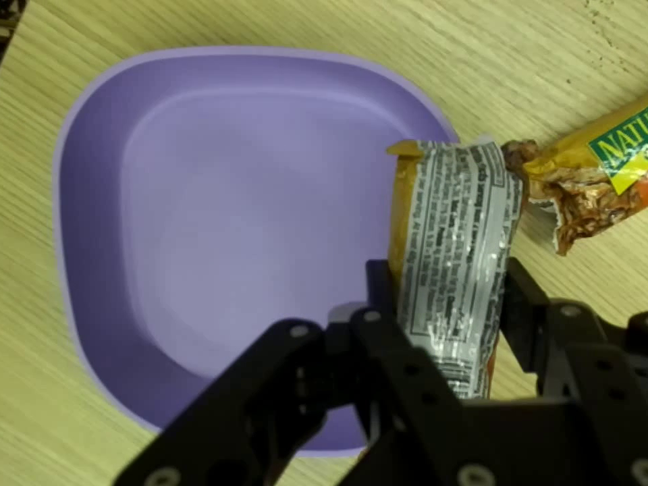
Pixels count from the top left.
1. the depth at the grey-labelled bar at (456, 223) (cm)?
About 14.8 cm from the camera.
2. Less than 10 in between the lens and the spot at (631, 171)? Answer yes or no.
yes
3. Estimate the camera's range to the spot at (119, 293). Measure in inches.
Maybe 10.2 in.
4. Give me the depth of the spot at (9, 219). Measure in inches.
The depth is 10.5 in.
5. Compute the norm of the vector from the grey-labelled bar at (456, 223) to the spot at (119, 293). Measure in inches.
Approximately 7.3 in.
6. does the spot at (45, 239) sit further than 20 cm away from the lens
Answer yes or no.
yes
